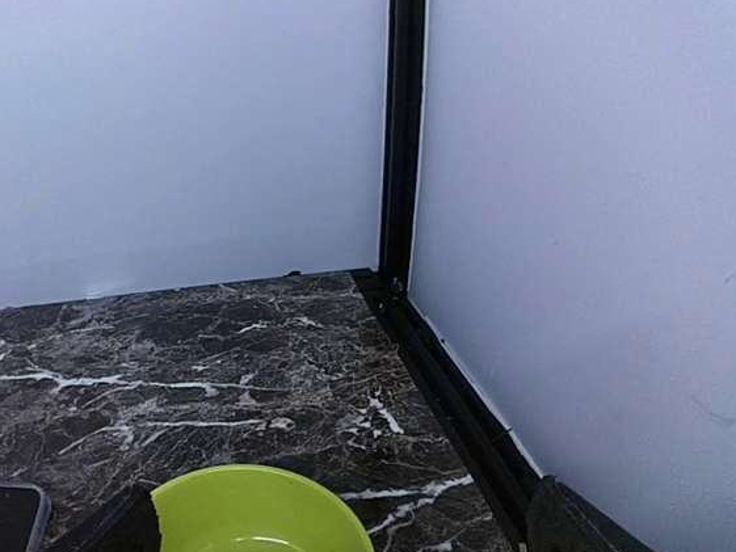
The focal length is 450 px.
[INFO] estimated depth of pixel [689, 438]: 18 centimetres
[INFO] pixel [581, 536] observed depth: 7 centimetres
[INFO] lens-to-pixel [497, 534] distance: 22 centimetres
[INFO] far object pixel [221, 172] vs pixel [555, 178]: Pixel [221, 172]
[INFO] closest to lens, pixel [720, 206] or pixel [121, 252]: Pixel [720, 206]
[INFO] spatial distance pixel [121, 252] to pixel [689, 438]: 53 centimetres
